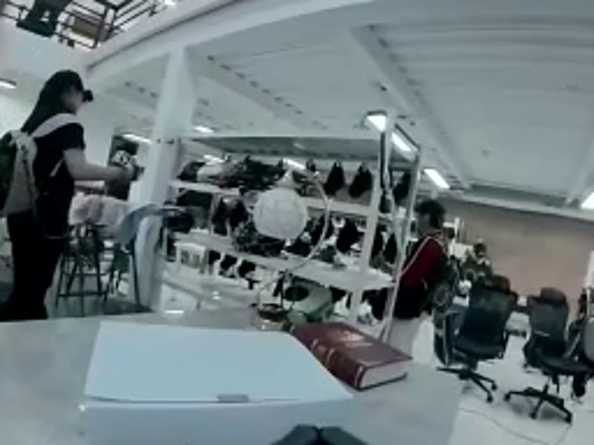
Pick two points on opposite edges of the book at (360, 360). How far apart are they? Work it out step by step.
Physical span: about 23.7 cm
Endpoints: (293, 327), (397, 379)
Apparent span = sqrt((397 - 293)^2 + (379 - 327)^2) = 116 px
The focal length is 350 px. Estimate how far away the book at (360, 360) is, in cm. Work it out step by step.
Depth = focal length * physical span / apparent span = 350 * 23.7 / 116 = 71.5 cm
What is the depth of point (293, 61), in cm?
325.3
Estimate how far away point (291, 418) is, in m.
0.41
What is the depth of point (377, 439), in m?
0.45
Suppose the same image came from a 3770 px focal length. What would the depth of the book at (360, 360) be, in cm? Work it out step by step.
Depth = focal length * physical span / apparent span = 3770 * 23.7 / 116 = 770.2 cm
